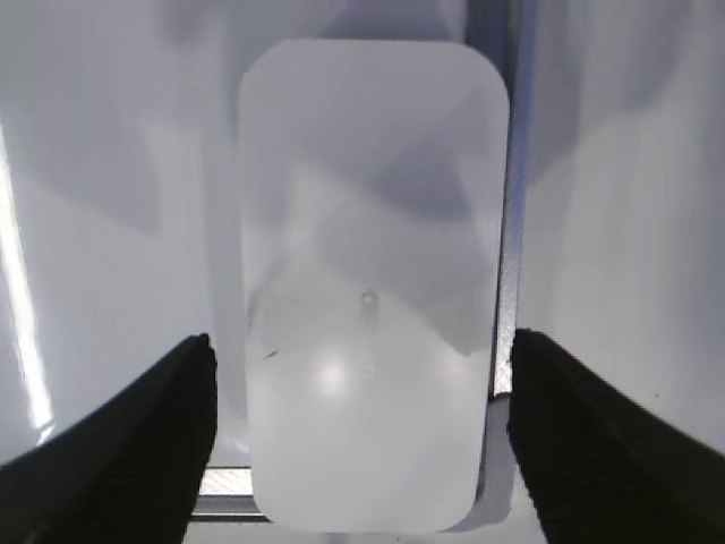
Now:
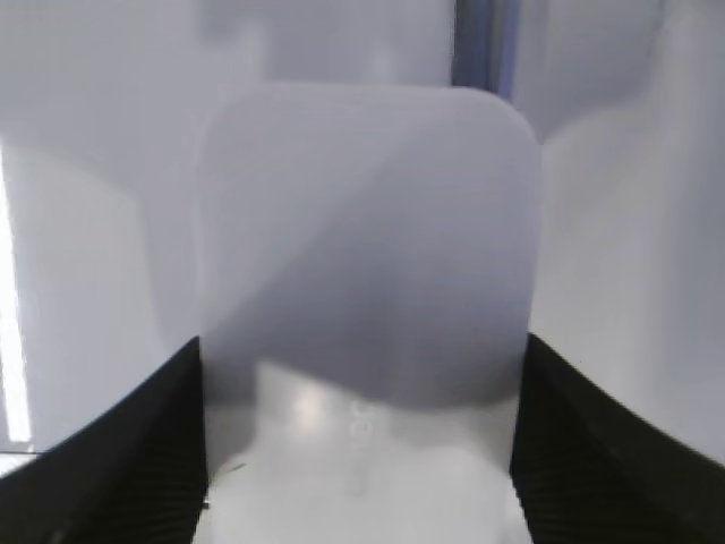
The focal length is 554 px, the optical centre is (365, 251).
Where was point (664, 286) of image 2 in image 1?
[704, 265]
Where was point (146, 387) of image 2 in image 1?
on the gripper
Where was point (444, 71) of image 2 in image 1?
[456, 33]
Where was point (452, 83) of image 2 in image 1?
[465, 46]
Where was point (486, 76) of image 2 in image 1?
[504, 36]
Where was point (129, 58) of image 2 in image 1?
[97, 32]
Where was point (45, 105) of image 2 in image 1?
[8, 91]
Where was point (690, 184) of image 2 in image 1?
out of view
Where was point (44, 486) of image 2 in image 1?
on the gripper
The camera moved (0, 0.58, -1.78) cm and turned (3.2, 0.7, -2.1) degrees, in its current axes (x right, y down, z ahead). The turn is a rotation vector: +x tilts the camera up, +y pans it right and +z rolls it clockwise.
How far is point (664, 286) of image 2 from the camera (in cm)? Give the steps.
In image 1: (704, 265)
Lens distortion: small
Corrected for the turn = (704, 265) rotated by (-3.2, -0.7, 2.1) degrees = (695, 308)
Parallax in x = 695 − 664 = 31 px
Pixels from centre = 695 − 365 = 330 px
Depth = (focal length × move right − pixels from centre × move ahead) / parallax = (554 × 0 − 330 × (-1.78)) / 31 = (0 − (-587.4)) / 31 = 587.4 / 31 = 18.9 cm
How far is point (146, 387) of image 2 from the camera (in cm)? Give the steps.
In image 1: it moves with the camera, so can't triangulate
Estimated depth ≈ 9.3 cm
